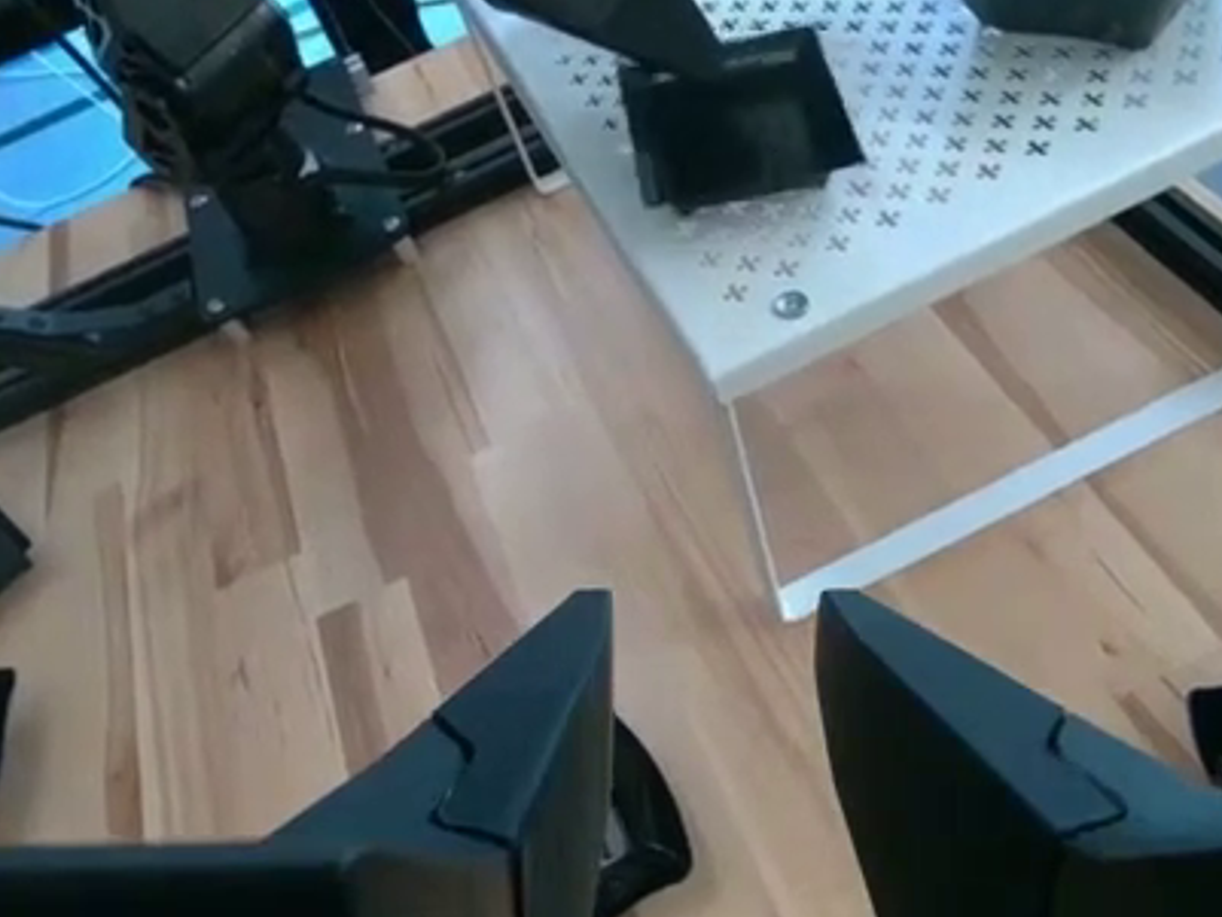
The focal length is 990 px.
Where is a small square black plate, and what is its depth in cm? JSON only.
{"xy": [742, 135], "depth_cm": 29.0}
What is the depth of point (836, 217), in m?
0.282
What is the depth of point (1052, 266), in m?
0.450
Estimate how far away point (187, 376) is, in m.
0.552
